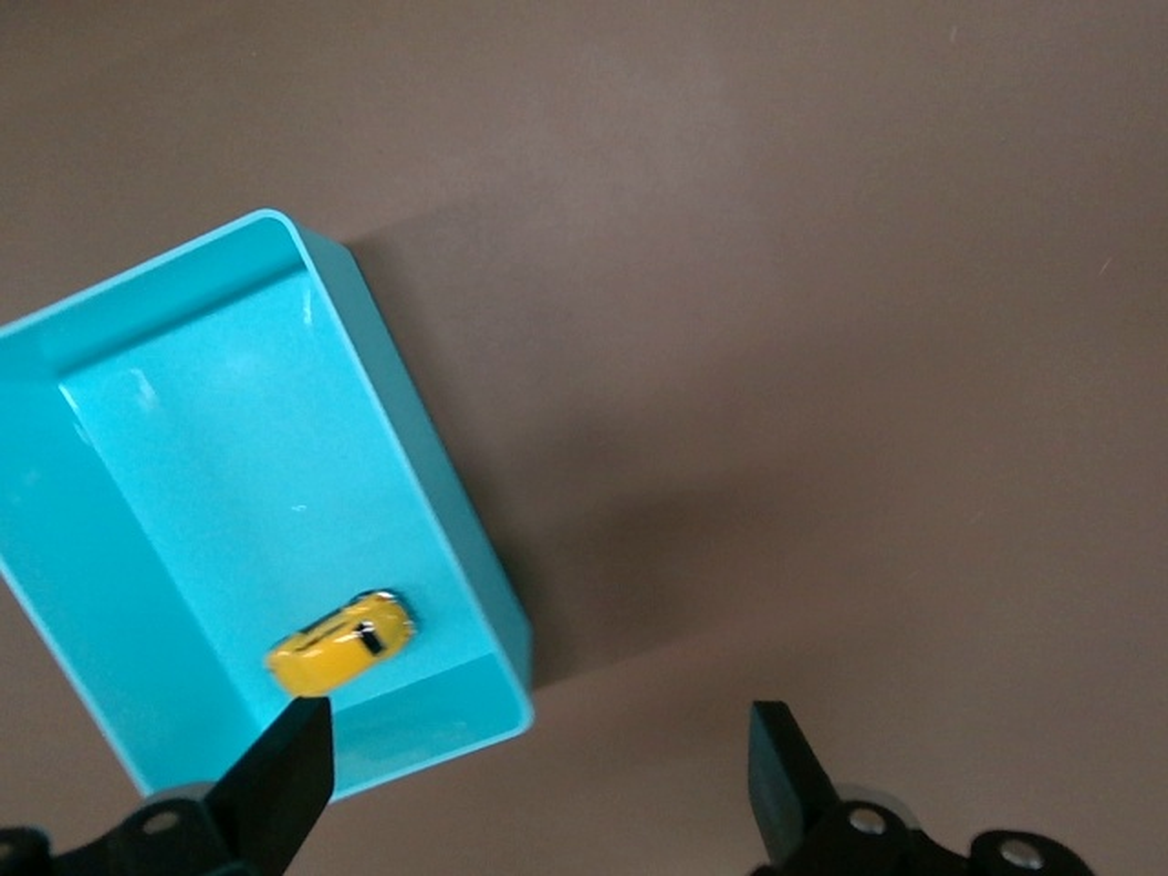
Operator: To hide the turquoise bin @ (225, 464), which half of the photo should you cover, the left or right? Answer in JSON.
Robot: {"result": "left"}
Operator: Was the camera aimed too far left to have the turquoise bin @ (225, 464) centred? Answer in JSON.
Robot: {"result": "no"}
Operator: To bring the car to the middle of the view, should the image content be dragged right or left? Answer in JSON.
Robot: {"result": "right"}
